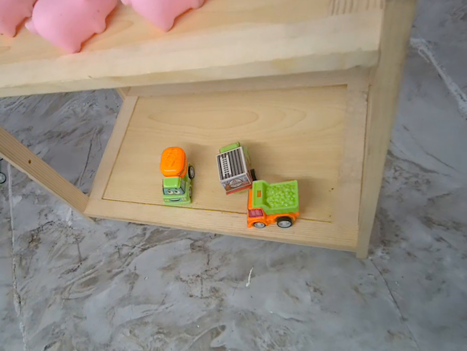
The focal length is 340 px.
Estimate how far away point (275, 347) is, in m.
0.29
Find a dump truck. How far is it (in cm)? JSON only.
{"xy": [272, 202], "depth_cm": 28.8}
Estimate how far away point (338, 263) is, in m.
0.30
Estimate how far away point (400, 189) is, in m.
0.30
